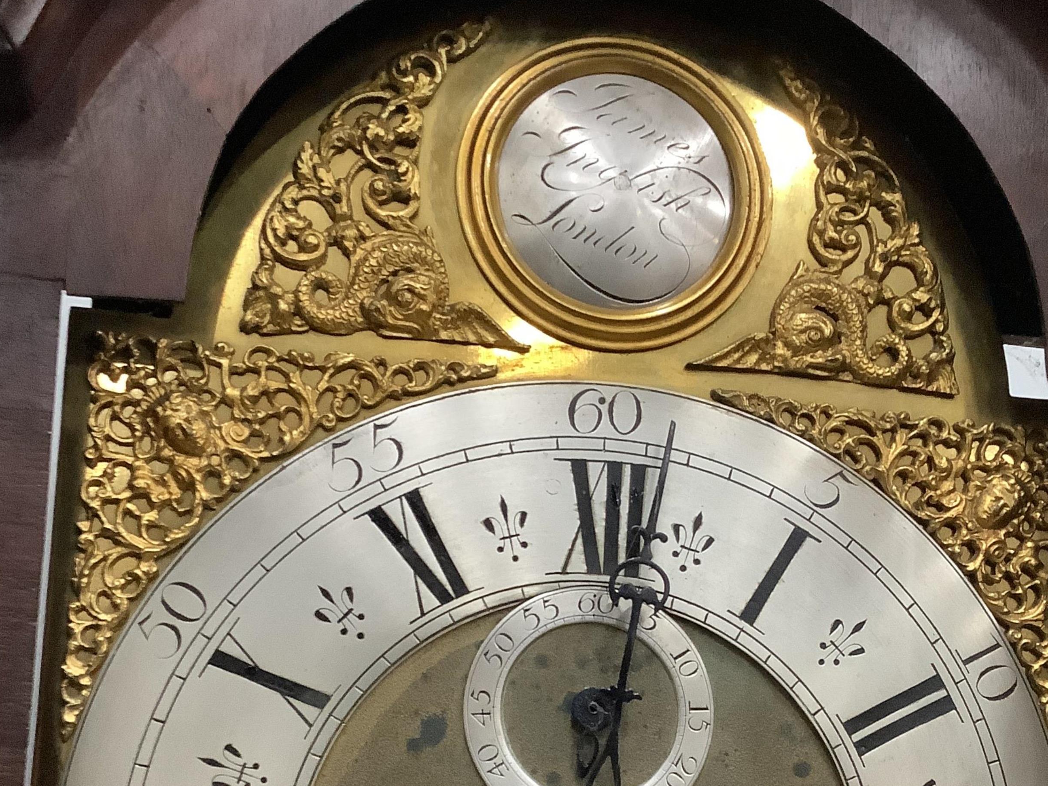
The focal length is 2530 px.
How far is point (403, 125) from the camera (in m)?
0.738
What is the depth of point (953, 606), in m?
0.739
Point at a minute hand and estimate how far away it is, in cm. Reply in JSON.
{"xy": [622, 689], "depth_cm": 71.0}
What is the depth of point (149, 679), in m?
0.699
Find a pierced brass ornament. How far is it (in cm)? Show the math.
Pixel: (194, 456)
Opposite edges: (63, 667), (488, 364)
Apparent size = √((488 - 63)² + (667 - 364)²) = 522 px
Real size ≈ 14.6 cm
Depth = focal length × real size / apparent size = 2530 × 14.6 / 522 = 70.8 cm
